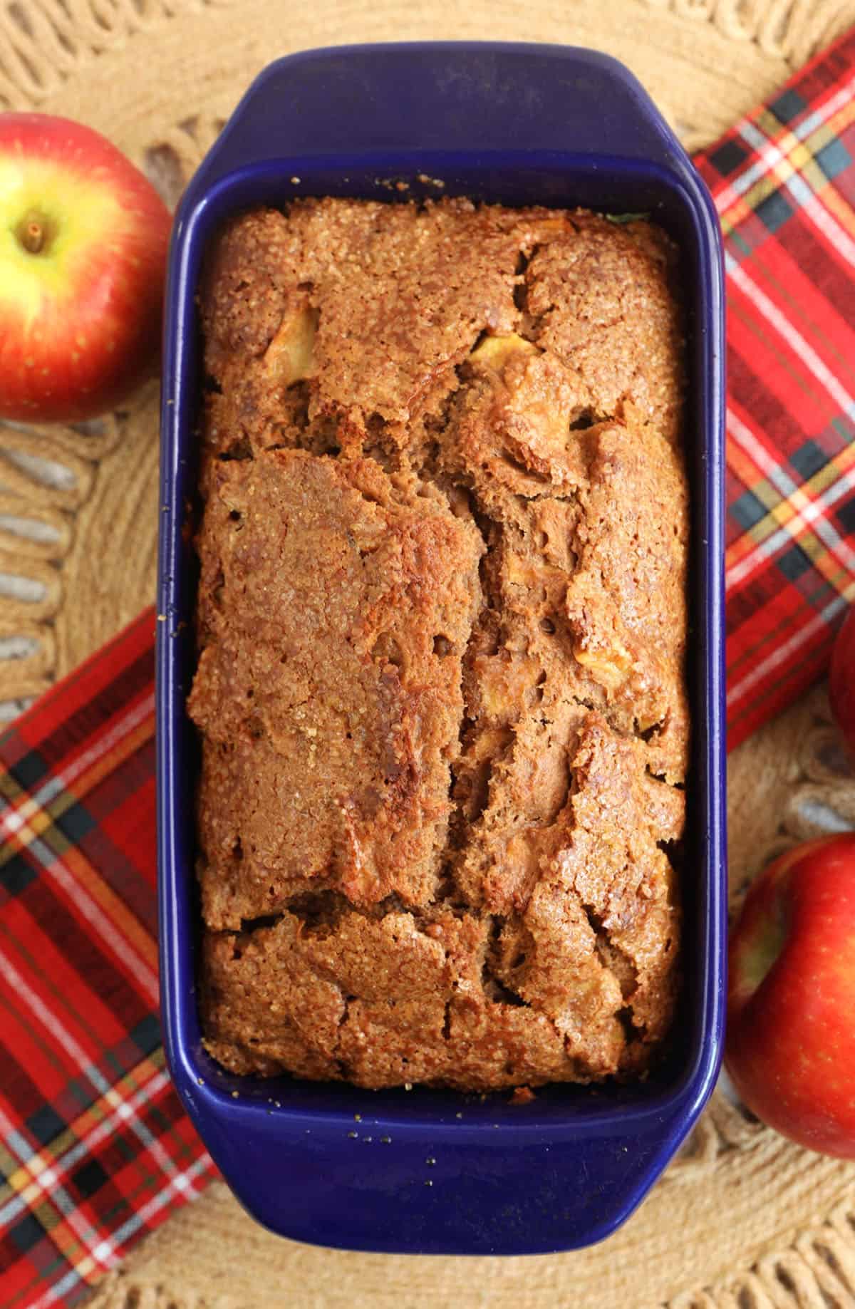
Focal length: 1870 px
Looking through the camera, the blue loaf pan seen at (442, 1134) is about 45.3 centimeters away.
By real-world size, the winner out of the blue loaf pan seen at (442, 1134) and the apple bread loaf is the blue loaf pan.
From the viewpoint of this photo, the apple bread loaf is 45.2 centimeters away.
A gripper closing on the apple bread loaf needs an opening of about 11.7 centimeters.
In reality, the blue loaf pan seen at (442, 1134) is 13.9 centimeters wide.
